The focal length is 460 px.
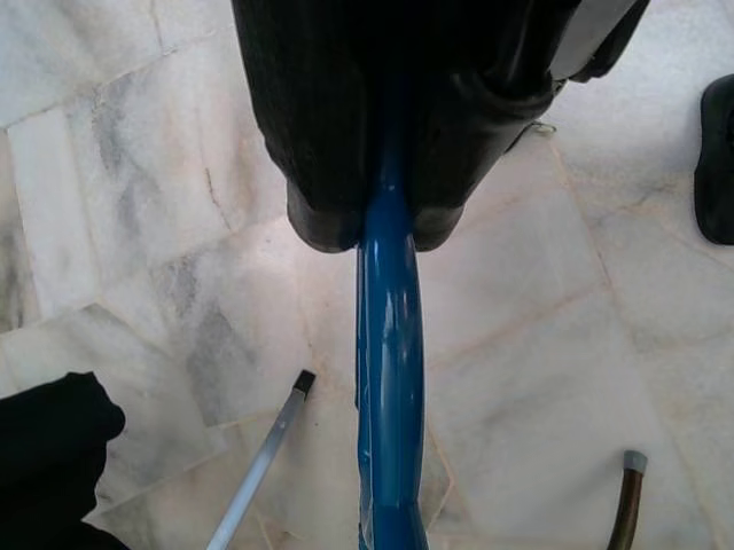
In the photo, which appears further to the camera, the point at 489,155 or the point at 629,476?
the point at 629,476

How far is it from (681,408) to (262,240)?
606 millimetres

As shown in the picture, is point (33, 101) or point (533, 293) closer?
point (533, 293)

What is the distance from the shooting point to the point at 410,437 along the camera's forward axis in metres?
0.073

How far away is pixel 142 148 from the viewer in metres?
0.695

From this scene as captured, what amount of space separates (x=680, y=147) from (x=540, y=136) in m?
0.166

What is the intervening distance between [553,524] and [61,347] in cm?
80.3

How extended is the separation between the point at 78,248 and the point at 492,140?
0.819 meters

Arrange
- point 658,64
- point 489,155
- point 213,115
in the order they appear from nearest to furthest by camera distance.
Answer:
point 489,155 < point 658,64 < point 213,115

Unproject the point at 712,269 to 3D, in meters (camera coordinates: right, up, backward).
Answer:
(0.426, 0.012, -0.561)

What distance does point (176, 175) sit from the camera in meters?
0.690

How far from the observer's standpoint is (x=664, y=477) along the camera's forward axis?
0.591 m

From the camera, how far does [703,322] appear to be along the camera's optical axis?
568mm

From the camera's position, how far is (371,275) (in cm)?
7.4

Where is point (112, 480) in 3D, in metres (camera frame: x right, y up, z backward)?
(-0.424, -0.335, -0.757)

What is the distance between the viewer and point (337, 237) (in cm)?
8.5

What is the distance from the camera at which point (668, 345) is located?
577mm
